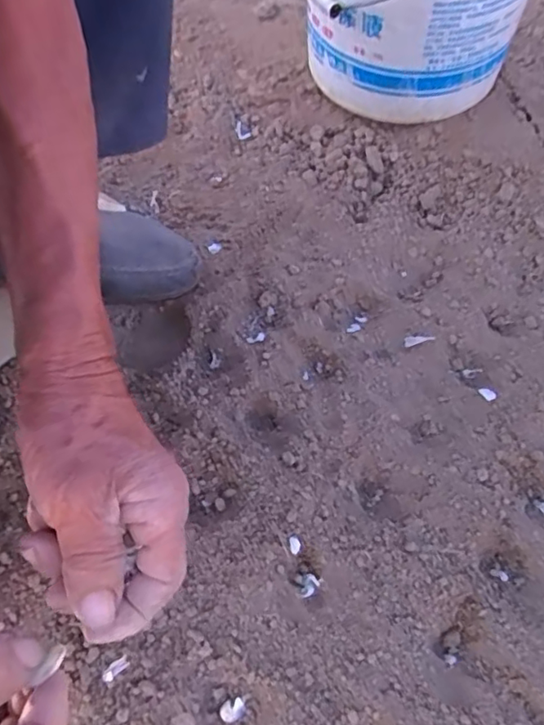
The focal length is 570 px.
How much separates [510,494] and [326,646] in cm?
18.9

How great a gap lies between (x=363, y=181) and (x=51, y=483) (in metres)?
0.502

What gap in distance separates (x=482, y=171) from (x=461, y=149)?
3.4cm

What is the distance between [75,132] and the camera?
0.931 ft

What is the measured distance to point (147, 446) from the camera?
0.886 ft

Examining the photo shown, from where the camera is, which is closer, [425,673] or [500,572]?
[425,673]

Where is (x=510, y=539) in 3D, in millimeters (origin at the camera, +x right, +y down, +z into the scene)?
(176, 131, 414)

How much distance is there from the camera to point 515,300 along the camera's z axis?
0.566m

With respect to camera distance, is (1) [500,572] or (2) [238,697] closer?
(2) [238,697]

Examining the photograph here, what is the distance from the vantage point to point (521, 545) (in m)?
0.411

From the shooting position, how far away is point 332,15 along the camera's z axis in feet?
1.829

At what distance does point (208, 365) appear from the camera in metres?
0.500

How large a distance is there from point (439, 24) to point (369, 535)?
0.464m

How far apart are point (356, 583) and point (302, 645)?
2.17 inches

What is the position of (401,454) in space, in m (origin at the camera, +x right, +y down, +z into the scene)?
(0.103, 0.074, 0.450)

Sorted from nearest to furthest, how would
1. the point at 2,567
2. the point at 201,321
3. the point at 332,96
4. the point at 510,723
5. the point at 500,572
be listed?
the point at 510,723, the point at 2,567, the point at 500,572, the point at 201,321, the point at 332,96

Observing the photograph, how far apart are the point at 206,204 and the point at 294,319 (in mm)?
185

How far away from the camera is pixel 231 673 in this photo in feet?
1.120

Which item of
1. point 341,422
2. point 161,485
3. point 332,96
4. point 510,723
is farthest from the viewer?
point 332,96

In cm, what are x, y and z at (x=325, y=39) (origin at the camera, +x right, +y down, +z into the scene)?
(5.5, -33.4, 60.5)

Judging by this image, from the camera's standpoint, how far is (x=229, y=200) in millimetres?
628

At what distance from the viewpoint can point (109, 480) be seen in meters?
0.253

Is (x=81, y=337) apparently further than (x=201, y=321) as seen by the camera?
No
